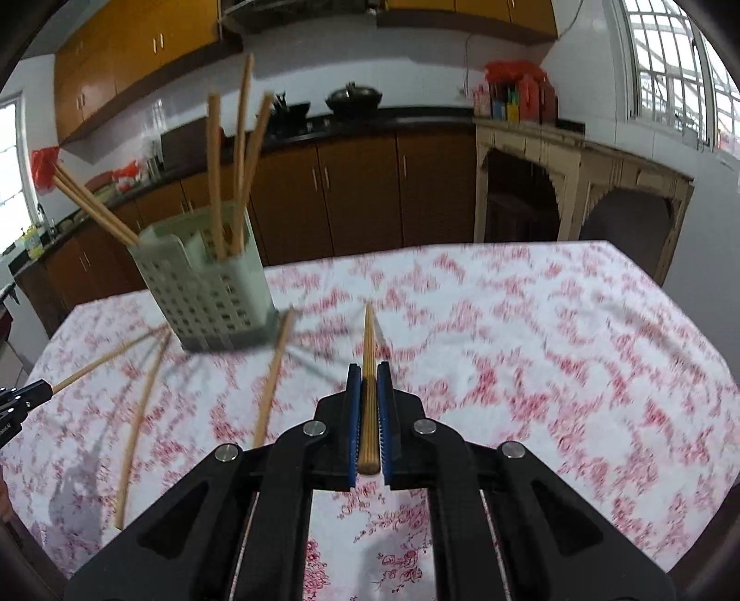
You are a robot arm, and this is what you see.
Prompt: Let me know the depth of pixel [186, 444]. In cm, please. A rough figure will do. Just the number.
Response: 20

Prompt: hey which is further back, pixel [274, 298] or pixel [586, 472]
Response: pixel [274, 298]

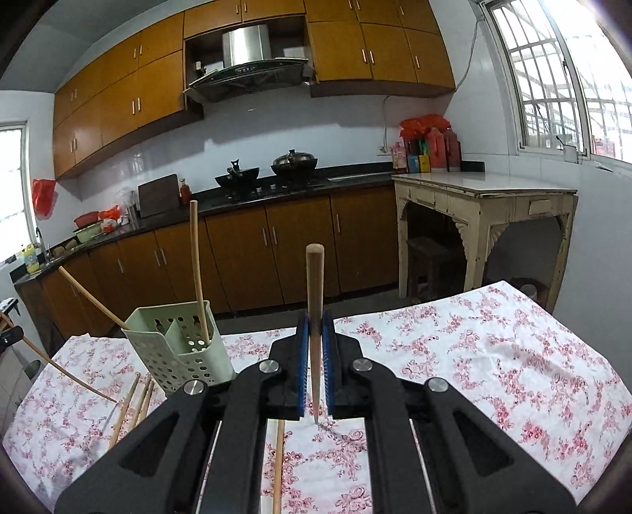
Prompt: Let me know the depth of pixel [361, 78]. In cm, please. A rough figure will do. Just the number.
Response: 133

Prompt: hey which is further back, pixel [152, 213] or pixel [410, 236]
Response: pixel [152, 213]

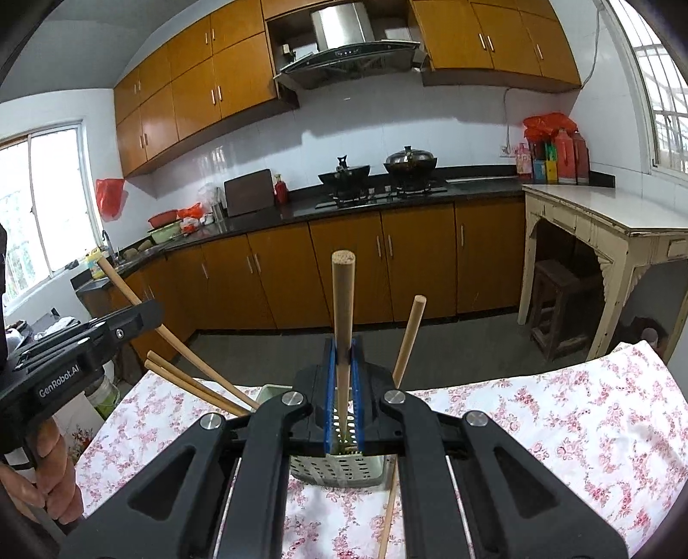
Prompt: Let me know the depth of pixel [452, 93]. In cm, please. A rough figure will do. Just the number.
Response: 139

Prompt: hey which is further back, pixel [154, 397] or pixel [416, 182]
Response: pixel [416, 182]

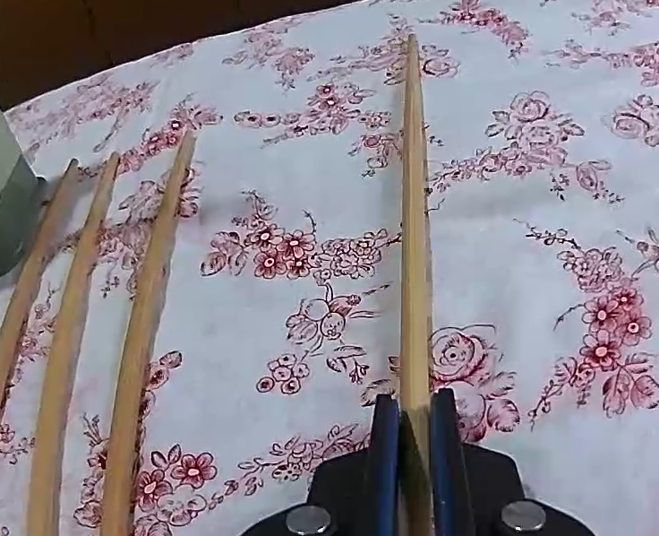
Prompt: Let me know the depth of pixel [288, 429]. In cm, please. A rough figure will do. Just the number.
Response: 14

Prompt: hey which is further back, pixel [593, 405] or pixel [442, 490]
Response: pixel [593, 405]

